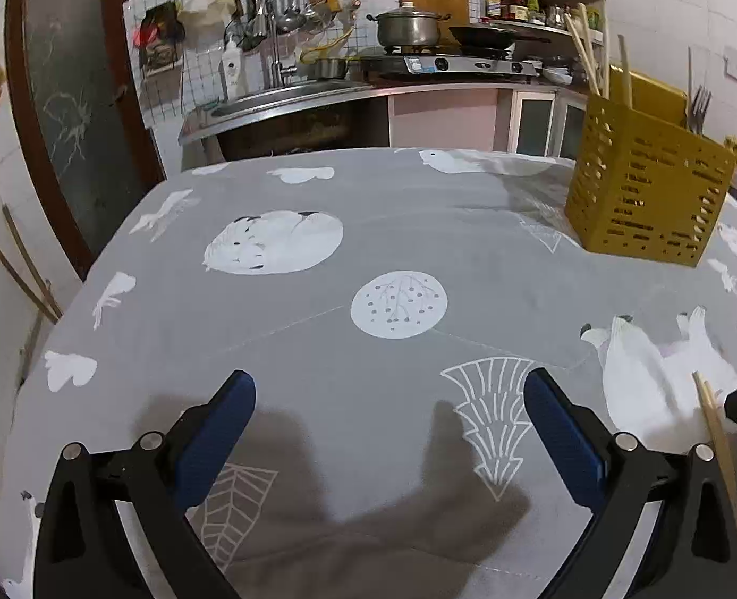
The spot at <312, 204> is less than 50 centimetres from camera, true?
yep

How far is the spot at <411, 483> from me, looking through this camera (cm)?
It's 12.7 centimetres away.

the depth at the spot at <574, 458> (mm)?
The depth is 68 millimetres.

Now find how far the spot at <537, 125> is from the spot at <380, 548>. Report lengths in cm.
About 159.0 centimetres, straight-line.

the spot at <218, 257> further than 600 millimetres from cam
nope

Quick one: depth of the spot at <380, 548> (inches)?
4.2 inches from the camera.

